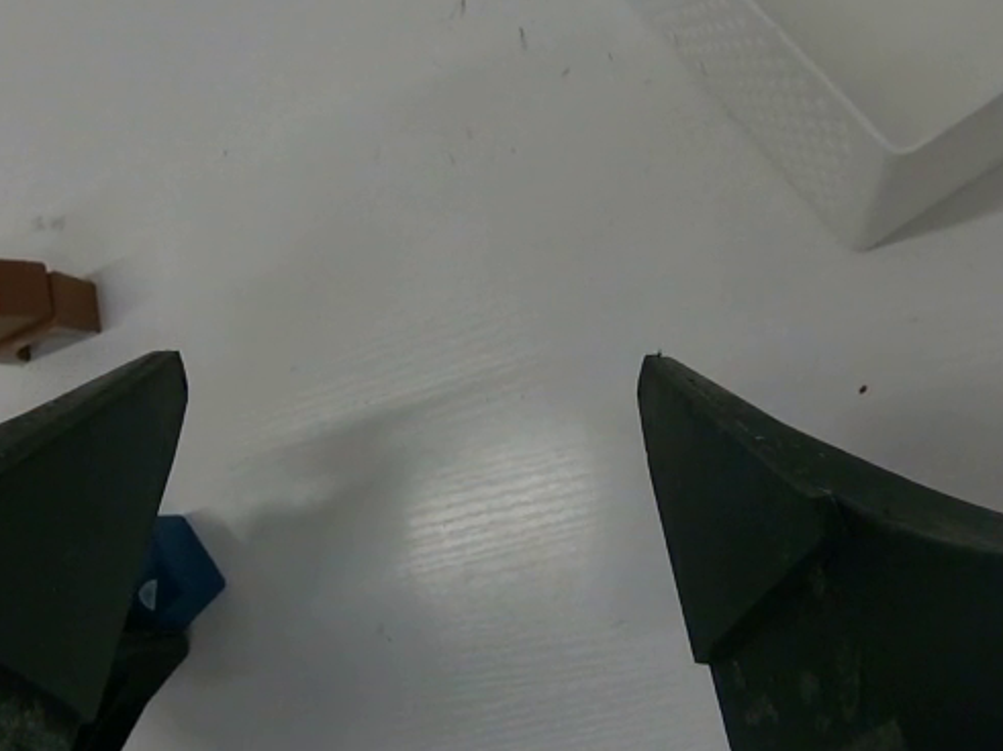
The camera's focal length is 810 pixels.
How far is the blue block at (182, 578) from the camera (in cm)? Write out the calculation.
Actual size ≈ 3.9 cm
Edges: (167, 628), (195, 537)
Apparent size = √((195 − 167)² + (628 − 537)²) = 95 px
Depth = focal length × actual size ÷ apparent size = 810 × 3.9 ÷ 95 = 33.3 cm
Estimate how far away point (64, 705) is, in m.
0.104
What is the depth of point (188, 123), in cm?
43.1
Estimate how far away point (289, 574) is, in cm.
34.7
